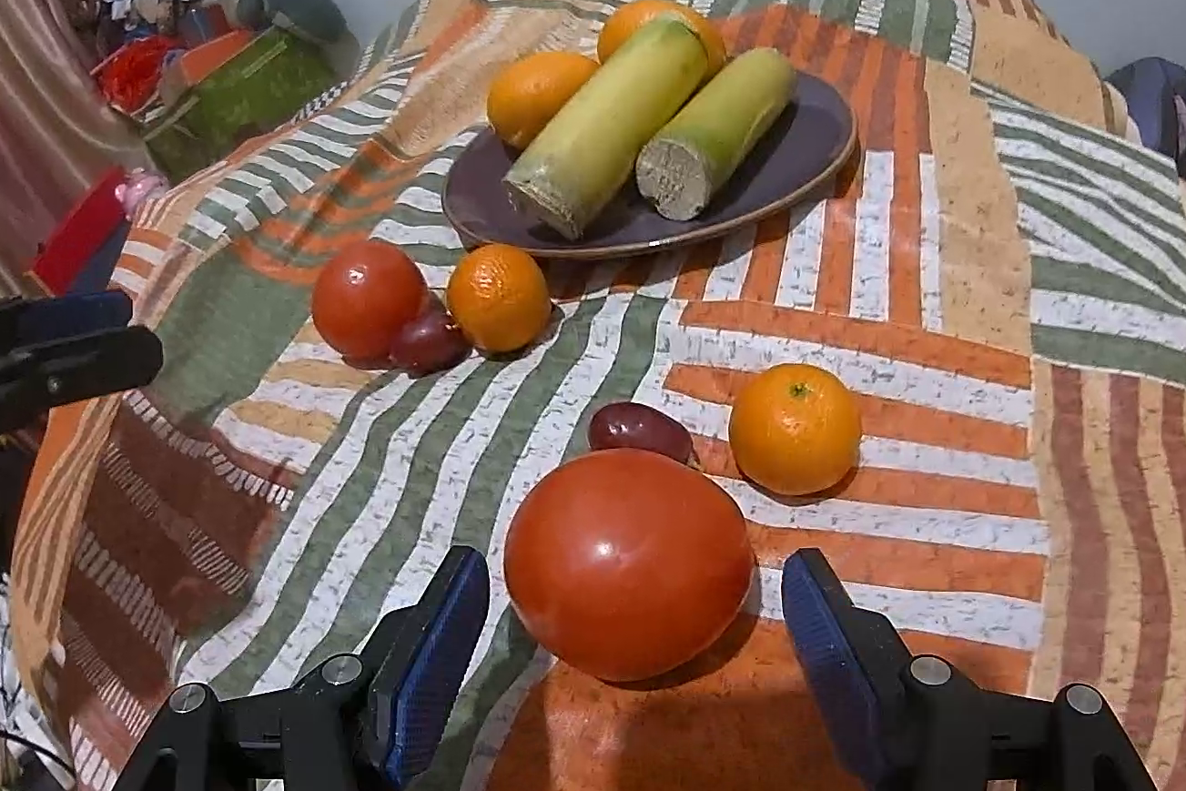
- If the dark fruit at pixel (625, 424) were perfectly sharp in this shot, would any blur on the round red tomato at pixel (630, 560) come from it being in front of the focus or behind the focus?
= in front of the focus
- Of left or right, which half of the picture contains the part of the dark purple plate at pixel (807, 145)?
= right
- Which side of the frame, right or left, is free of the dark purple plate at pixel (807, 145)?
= left
